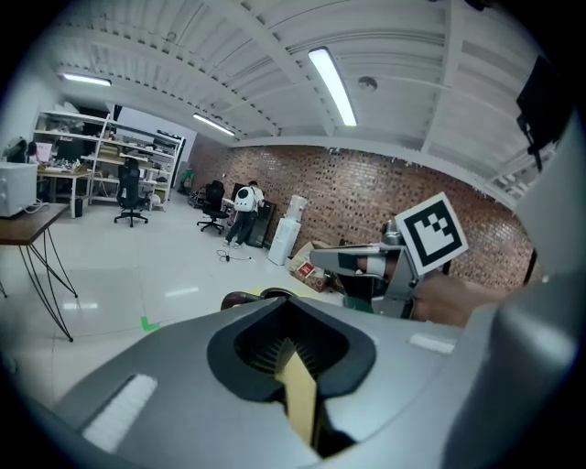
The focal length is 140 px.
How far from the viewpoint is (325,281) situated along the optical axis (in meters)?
2.043

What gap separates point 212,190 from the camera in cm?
281.1

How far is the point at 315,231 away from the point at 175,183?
6658mm

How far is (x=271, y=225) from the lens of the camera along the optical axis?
3070mm

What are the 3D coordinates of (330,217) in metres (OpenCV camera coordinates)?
(0.705, -0.281, 2.349)

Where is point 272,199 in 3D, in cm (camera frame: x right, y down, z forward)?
(-41.5, -78.6, 308.4)

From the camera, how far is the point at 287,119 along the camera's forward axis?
8.434 ft

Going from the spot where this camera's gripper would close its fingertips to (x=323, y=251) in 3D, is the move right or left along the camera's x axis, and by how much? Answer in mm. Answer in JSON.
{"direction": "right", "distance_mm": 38}

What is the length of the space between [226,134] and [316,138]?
3086 millimetres

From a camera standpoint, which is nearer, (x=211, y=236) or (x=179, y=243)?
(x=179, y=243)

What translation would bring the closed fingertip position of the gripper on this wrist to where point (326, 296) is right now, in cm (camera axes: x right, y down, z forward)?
(54.7, 92.1, 189.2)

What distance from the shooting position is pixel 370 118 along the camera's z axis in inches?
65.95

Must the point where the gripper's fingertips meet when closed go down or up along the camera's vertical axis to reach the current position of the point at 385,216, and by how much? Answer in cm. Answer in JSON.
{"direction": "up", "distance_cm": 31.3}

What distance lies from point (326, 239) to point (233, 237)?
5.816 feet

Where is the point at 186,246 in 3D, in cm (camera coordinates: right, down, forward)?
(-165.9, 21.1, 189.6)

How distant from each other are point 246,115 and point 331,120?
210.4 cm

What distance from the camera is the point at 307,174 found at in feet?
8.605

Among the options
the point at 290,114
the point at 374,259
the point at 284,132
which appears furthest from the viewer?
the point at 284,132

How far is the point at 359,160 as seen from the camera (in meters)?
2.070

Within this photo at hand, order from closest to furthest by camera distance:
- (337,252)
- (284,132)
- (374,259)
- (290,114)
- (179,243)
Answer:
(374,259)
(337,252)
(179,243)
(290,114)
(284,132)

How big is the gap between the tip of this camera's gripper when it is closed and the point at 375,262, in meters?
0.105

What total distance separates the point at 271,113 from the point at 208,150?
14.788ft

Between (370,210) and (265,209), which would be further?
(265,209)

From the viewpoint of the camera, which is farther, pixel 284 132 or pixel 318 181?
pixel 284 132

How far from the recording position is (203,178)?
518.7 centimetres

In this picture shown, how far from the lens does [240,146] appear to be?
388.9 centimetres

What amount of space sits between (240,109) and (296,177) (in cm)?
214.9
